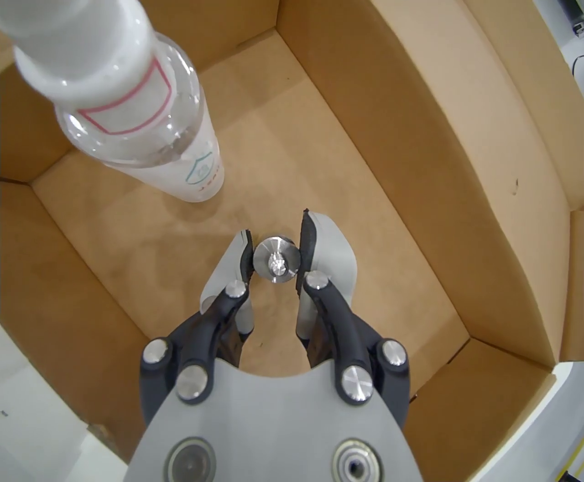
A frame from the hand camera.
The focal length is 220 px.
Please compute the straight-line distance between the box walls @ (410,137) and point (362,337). approx. 11.6 cm
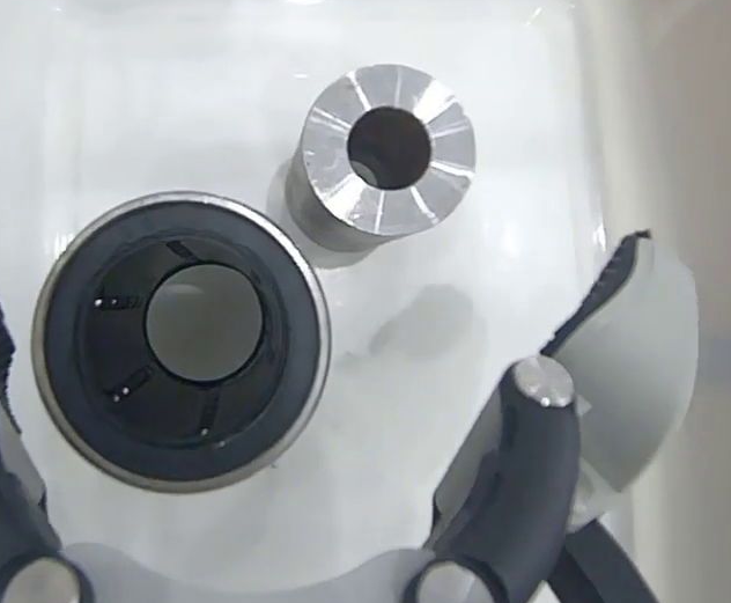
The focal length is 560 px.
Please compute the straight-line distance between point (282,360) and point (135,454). approx. 2.9 cm
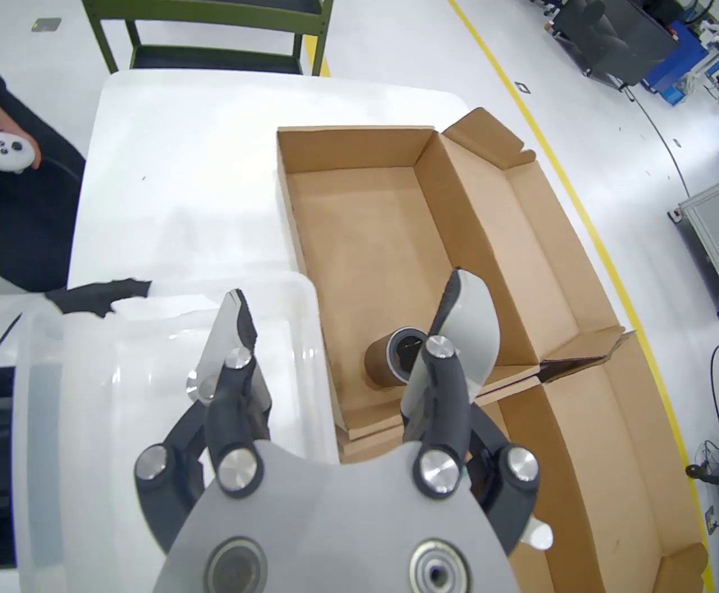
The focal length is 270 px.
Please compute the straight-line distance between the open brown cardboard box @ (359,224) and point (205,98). approx. 29.1 cm
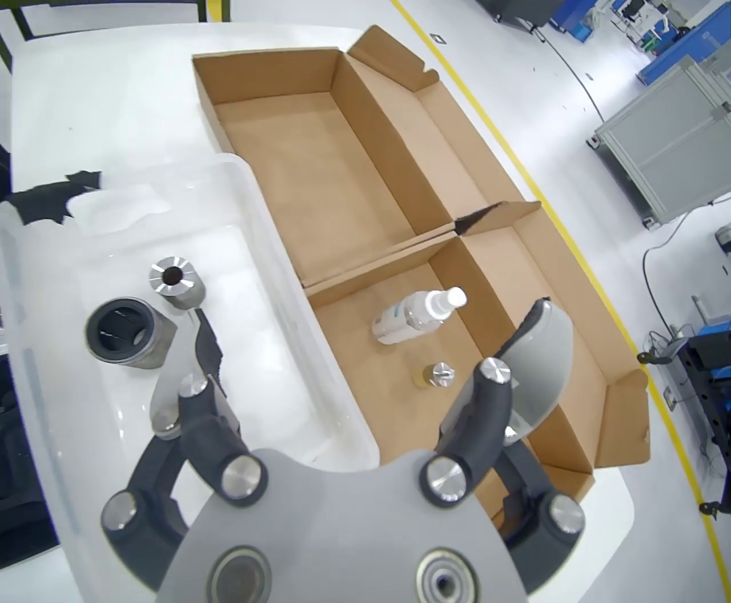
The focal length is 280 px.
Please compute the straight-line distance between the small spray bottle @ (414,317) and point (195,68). approx. 38.4 cm
